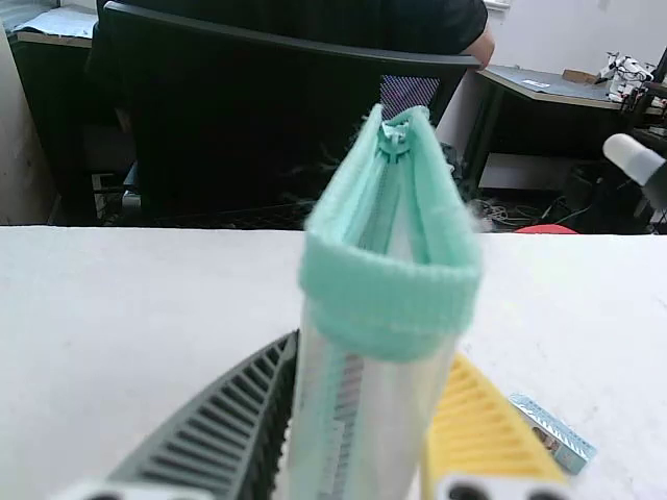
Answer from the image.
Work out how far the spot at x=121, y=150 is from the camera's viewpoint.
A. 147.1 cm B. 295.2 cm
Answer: A
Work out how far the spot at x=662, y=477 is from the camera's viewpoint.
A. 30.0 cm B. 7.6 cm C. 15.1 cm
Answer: A
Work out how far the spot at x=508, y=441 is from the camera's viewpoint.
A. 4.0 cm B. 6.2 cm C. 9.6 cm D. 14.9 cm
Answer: C
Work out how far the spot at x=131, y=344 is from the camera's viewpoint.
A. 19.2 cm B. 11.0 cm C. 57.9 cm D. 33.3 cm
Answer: D
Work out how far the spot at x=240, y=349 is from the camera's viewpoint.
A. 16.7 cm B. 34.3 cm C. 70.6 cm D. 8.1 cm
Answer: B
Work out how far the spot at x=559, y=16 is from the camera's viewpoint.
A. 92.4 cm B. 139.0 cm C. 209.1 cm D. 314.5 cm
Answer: C
